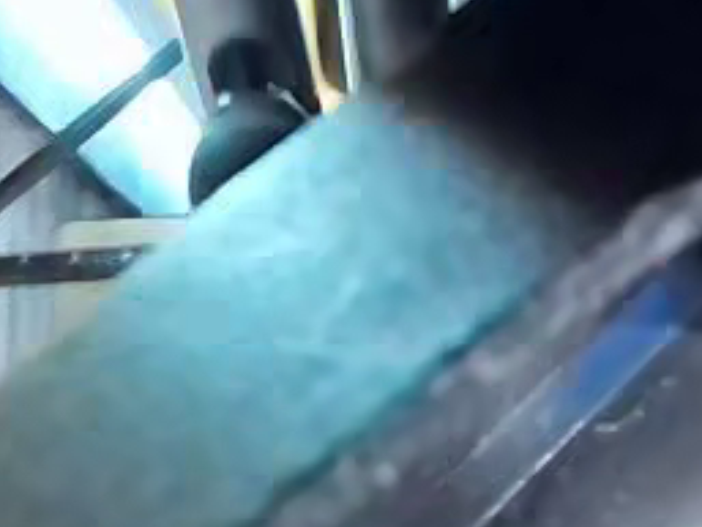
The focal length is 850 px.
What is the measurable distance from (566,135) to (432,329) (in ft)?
0.06

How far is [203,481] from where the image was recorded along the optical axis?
51 millimetres

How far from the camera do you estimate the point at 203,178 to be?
0.370 feet

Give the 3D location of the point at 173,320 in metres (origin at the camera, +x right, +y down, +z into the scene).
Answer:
(-0.012, 0.004, 0.060)

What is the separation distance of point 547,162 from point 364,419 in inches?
0.84

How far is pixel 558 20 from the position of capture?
67 millimetres

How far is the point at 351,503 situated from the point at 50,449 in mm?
21

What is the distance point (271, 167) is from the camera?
67mm

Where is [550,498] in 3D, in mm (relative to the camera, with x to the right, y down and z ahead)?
(36, 43, 150)

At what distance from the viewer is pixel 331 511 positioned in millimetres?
48

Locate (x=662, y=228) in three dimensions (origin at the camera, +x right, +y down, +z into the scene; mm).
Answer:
(19, -2, 52)

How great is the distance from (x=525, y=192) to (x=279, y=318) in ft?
0.06

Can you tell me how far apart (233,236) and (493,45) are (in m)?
0.03

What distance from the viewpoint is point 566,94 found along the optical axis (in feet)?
0.20

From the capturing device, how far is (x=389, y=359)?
5.2 cm

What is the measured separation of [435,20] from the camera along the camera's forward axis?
11.4cm

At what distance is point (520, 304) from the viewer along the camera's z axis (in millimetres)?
51

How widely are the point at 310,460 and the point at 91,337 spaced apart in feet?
0.07
